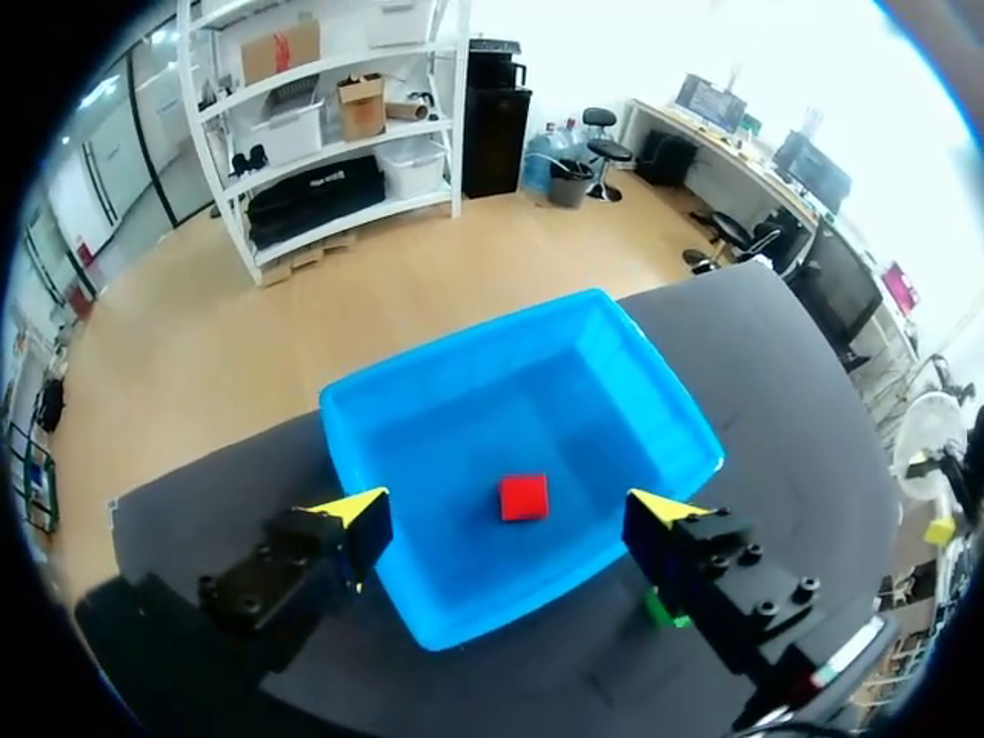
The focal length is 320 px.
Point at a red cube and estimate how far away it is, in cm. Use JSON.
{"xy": [525, 498], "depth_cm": 19.9}
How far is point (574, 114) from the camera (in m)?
1.54
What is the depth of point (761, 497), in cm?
24.1
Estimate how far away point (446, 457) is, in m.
0.24
